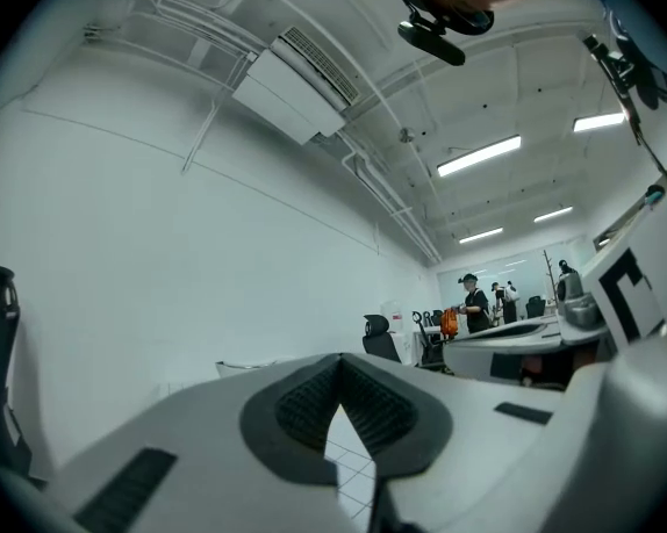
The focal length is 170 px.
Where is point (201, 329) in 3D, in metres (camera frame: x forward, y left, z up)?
(0.706, 0.637, -0.301)

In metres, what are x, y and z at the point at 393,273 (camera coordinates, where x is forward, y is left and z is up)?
(2.527, -0.891, -0.103)

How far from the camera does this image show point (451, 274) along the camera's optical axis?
395.0 centimetres

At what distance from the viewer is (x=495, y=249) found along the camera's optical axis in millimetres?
3311

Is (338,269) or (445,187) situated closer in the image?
(338,269)

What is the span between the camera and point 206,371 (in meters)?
0.629

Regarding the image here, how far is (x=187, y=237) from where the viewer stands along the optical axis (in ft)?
2.518

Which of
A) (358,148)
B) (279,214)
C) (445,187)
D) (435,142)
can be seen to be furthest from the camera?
(445,187)

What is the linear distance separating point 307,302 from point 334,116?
154.6cm

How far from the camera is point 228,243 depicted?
0.940m

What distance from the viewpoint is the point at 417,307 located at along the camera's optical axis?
303.6 centimetres

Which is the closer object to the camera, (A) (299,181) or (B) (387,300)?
(A) (299,181)

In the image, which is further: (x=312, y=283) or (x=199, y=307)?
(x=312, y=283)

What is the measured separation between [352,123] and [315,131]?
64.2 centimetres

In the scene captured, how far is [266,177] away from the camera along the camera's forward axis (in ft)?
4.157

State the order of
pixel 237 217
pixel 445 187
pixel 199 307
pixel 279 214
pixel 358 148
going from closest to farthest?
pixel 199 307
pixel 237 217
pixel 279 214
pixel 358 148
pixel 445 187

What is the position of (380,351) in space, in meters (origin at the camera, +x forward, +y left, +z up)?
(1.155, -0.335, -0.608)

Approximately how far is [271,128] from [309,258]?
1.378 meters

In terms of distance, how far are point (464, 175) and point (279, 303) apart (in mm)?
3456

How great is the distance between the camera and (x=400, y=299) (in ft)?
8.183

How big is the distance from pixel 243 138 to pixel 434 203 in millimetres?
3348

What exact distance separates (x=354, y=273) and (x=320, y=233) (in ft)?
1.834

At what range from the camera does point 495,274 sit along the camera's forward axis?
3.183 meters
